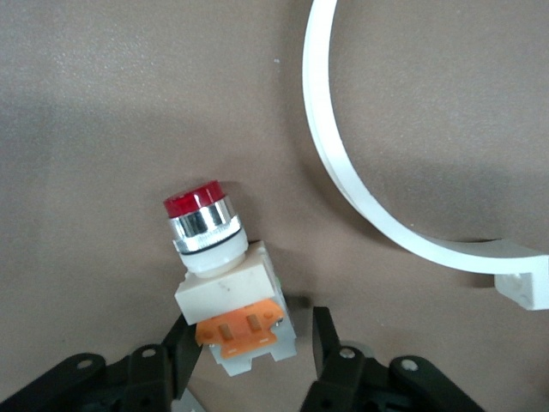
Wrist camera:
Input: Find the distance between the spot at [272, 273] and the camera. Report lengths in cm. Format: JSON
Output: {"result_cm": 14.0}
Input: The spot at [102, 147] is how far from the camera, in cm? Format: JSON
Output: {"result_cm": 14.0}
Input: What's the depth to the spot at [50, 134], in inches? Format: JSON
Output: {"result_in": 5.4}
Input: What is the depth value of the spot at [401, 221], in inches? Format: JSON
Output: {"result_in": 6.0}
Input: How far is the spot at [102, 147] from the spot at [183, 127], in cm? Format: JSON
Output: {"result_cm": 3.5}
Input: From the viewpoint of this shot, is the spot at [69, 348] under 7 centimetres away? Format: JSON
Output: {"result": false}
